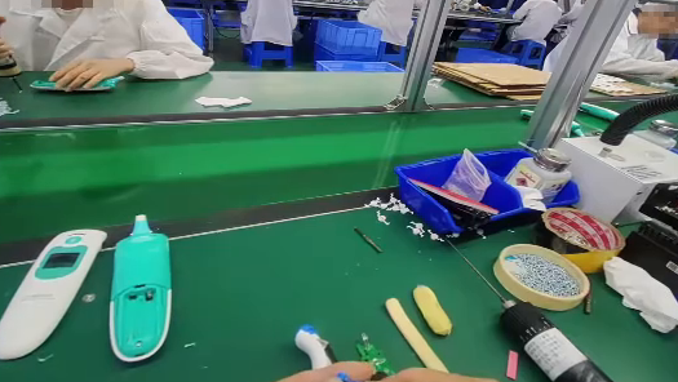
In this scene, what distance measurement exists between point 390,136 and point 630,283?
23.30 inches

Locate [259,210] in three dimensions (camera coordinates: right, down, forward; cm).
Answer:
(-9.2, 2.6, 48.9)

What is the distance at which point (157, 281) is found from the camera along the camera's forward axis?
36.6 centimetres

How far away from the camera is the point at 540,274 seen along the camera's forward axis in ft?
1.43

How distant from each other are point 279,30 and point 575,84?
2.98 metres

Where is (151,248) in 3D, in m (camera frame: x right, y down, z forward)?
(-0.167, 0.064, 0.391)

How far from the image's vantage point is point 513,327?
1.200 ft

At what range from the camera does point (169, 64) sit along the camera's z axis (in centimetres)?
83.5

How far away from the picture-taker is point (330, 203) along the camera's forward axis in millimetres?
508

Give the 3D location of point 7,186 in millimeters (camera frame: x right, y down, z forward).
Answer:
(-608, -16, 776)

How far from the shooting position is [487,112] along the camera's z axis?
0.94m

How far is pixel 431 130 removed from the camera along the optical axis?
36.72 inches

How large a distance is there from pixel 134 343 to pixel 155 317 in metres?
0.03

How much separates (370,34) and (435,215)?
3051mm

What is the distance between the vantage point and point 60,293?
355 mm

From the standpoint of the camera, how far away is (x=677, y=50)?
6.52 m
